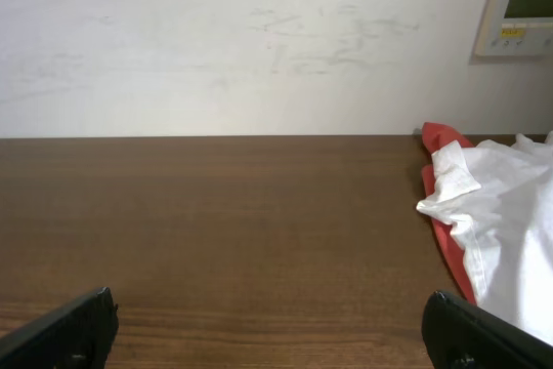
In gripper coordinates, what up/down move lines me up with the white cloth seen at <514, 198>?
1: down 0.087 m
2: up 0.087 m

1

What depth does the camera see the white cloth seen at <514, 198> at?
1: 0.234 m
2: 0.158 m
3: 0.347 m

3

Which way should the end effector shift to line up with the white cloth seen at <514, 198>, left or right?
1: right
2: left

1

